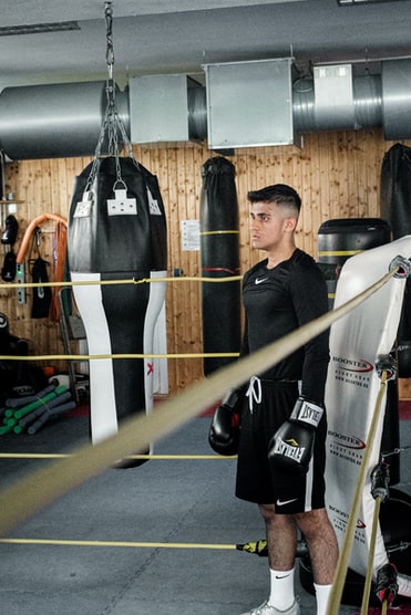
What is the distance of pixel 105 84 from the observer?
19.6ft

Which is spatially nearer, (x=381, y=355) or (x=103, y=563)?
(x=381, y=355)

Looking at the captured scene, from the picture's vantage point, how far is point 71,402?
24.8 ft

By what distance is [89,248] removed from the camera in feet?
11.8

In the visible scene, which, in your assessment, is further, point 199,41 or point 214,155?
point 214,155

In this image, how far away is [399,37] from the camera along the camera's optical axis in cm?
625

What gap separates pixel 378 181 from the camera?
779 centimetres

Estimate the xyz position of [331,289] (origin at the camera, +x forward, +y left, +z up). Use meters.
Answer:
(4.27, -0.64, 0.09)

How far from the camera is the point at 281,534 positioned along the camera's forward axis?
2997 mm

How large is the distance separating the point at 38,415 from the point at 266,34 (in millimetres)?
3646

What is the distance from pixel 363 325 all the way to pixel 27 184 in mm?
6183

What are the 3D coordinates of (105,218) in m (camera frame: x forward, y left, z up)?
(3.55, 0.42, 0.38)

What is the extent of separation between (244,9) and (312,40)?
3.70ft

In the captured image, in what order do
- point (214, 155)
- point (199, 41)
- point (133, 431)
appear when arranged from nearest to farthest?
point (133, 431) < point (199, 41) < point (214, 155)

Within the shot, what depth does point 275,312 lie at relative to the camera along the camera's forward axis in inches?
115

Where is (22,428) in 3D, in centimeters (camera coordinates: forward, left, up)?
(709, 155, -103)

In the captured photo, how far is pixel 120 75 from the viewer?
7.34 m

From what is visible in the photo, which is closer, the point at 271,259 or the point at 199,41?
the point at 271,259

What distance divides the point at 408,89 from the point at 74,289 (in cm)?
314

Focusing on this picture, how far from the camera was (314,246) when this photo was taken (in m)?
8.00

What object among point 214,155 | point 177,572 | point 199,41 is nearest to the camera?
point 177,572

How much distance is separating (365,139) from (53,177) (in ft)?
10.2

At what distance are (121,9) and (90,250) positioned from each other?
119 centimetres
